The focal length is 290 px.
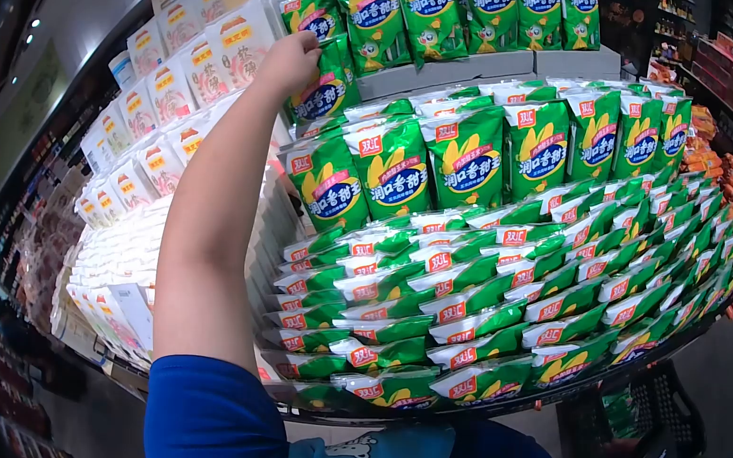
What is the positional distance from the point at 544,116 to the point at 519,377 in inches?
12.90

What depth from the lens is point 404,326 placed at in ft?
0.957

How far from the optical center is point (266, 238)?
39.7 cm

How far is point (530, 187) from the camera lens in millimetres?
376

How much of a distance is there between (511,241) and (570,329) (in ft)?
0.466

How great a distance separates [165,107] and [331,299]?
58.5cm

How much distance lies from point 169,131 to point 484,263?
1.915 feet

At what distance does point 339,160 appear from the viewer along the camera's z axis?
39.3cm

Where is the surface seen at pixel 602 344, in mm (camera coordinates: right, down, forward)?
(246, 126, 214)

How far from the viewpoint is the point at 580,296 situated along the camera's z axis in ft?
0.826

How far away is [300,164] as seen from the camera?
15.57 inches

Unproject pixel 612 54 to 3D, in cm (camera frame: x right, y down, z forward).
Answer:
(50.3, -37.3, 35.8)

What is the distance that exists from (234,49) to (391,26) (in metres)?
0.272

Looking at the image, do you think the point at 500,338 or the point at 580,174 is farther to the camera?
the point at 580,174

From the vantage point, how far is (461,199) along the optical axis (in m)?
0.408

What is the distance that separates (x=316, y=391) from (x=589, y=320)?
0.988 ft

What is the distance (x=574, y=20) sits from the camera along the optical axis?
33.4 cm

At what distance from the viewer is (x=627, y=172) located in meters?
0.323

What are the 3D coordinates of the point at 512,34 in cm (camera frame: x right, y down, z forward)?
(25.5, -35.6, 39.2)
